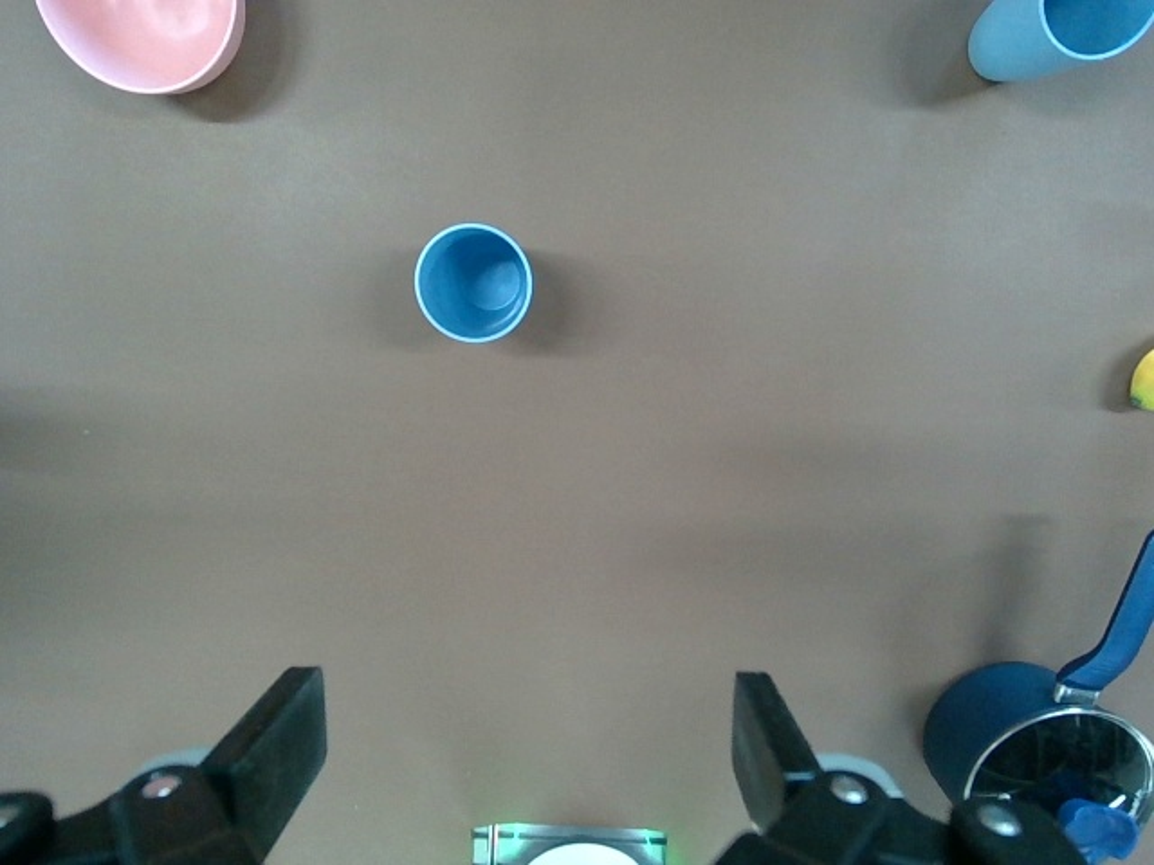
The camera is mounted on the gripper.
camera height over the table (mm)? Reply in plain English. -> It's 583 mm up.
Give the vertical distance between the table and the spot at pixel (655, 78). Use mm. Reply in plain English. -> Its height is 0 mm.
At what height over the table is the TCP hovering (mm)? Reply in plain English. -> The tips are 439 mm up.
